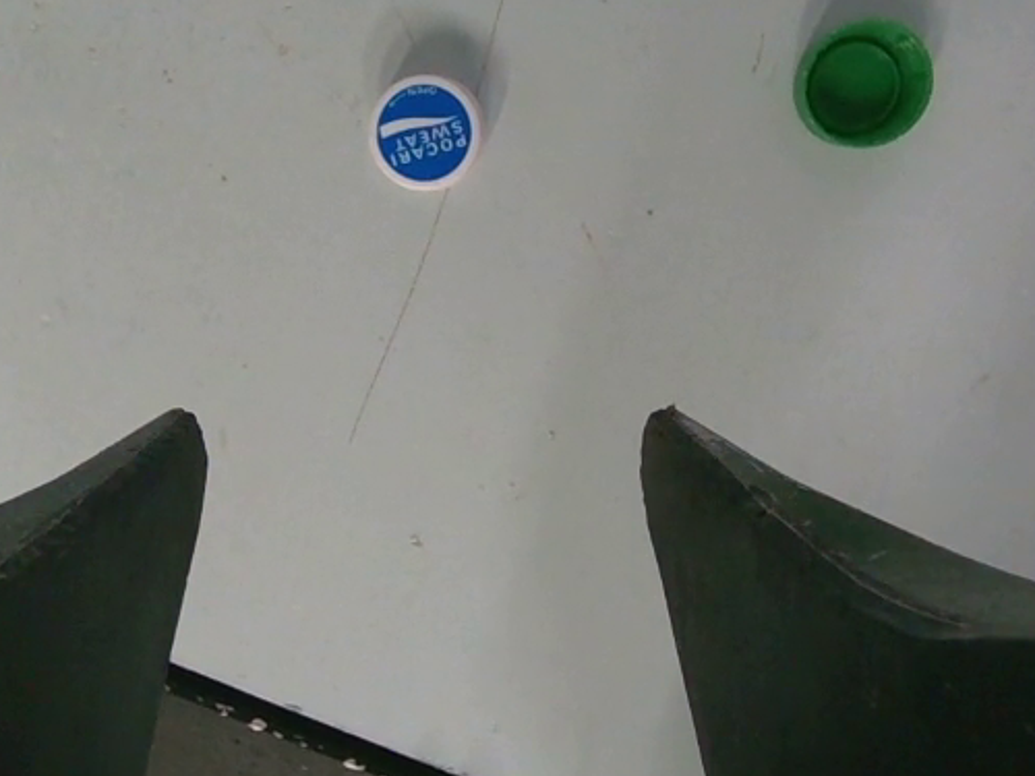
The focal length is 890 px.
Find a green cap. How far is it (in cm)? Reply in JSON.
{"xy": [864, 79], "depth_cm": 22.3}
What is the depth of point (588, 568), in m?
0.261
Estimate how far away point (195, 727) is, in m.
0.286
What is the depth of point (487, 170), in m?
0.242
